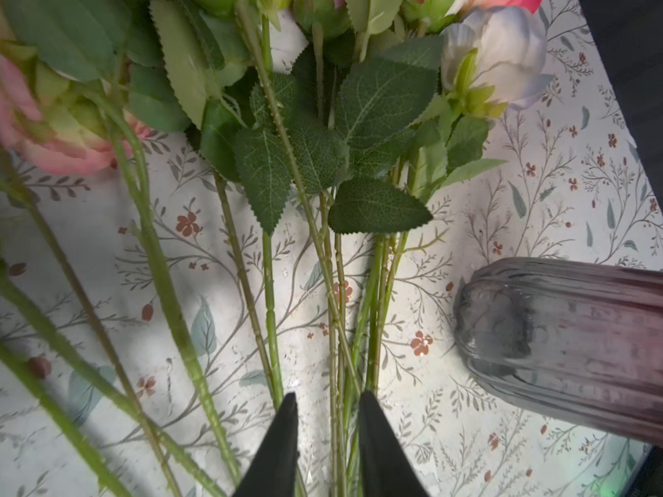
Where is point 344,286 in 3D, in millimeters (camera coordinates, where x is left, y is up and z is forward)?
(-9, -25, 197)

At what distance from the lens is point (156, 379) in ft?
0.506

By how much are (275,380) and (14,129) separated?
15.7 centimetres

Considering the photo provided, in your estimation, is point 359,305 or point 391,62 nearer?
point 391,62

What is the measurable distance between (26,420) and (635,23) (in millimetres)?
652

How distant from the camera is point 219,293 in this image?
16.9 centimetres

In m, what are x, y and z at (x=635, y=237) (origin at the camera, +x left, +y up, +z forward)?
(-0.349, 0.012, 0.325)

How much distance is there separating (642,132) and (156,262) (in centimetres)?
58.1

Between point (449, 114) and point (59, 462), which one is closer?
point (59, 462)

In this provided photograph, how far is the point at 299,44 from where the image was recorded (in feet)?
0.650

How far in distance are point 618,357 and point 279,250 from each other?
0.604ft

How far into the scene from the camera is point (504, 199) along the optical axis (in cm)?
25.8

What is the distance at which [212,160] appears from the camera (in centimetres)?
13.6

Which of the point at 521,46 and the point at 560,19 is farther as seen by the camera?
the point at 560,19

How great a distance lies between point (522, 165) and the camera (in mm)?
270

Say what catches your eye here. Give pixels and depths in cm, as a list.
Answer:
- pink ribbed vase [597, 343]: 14.2 cm

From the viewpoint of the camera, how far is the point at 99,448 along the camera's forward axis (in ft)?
0.469

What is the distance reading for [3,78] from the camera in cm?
10.5
